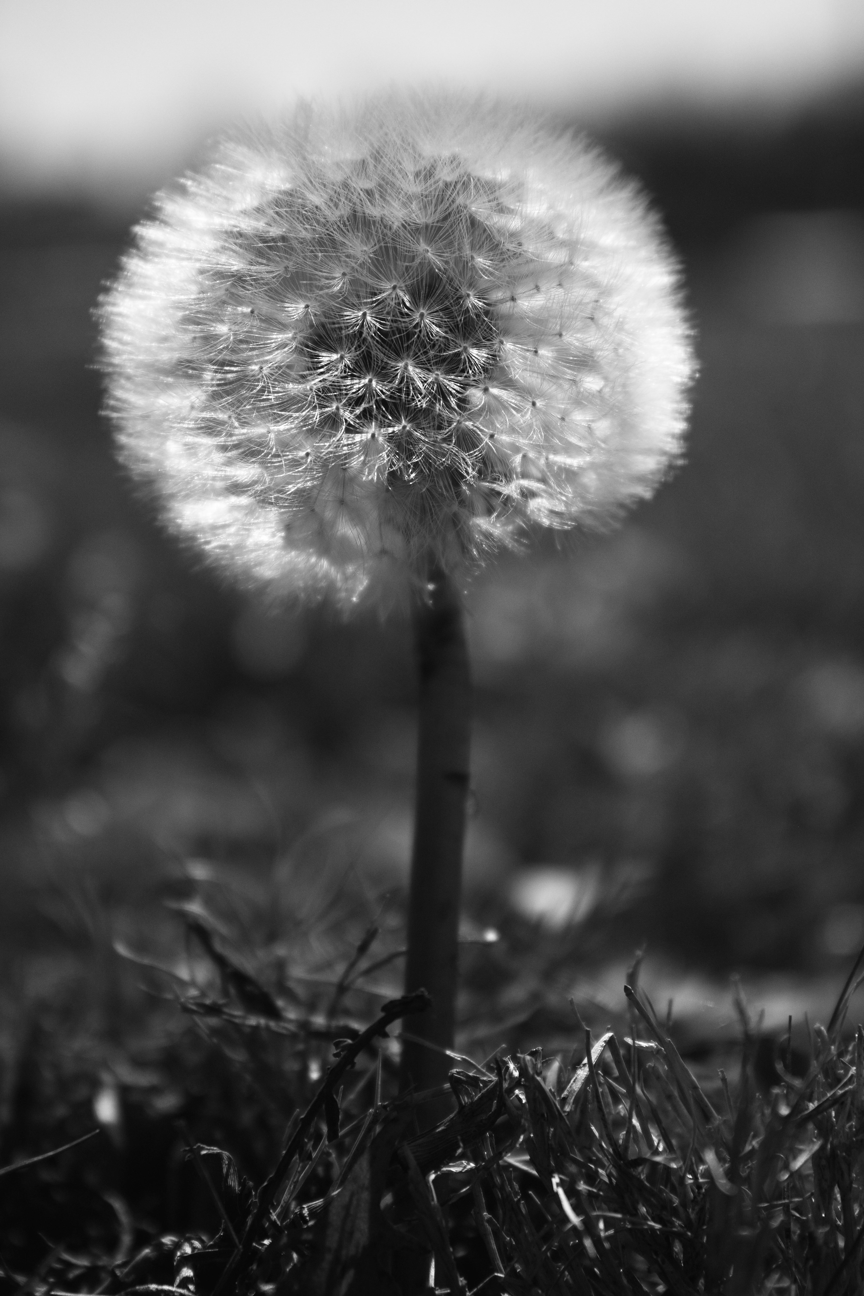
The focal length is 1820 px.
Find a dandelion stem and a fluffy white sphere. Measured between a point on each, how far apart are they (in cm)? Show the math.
Dandelion stem: at (439, 826), depth: about 14.1 cm
Fluffy white sphere: at (395, 345), depth: about 14.3 cm
Offset in the image plane: about 3.8 cm
Depth offset = 14.3 - 14.1 = 0.2 cm
Distance = sqrt(offset in the image plane^2 + depth offset^2) = sqrt(3.8^2 + 0.2^2) = 3.8 cm
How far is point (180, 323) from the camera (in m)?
0.147
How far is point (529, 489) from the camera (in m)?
0.143
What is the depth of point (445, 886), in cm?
14.1
